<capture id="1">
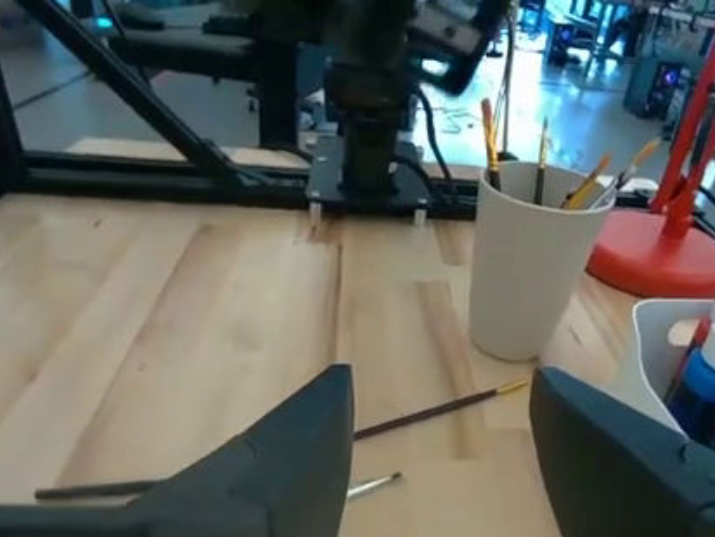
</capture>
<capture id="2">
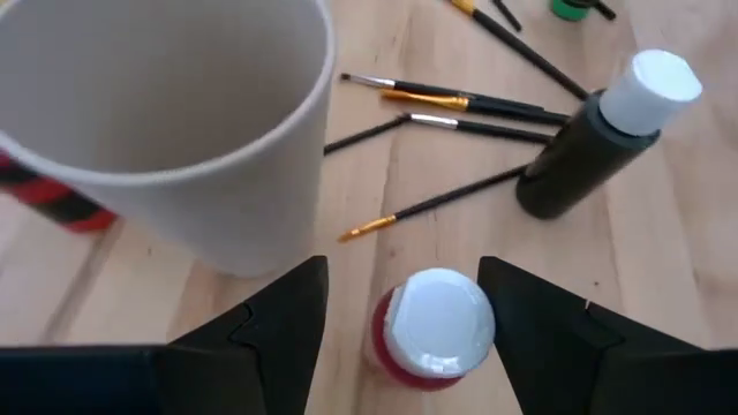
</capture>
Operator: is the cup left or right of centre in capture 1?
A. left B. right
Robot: B.
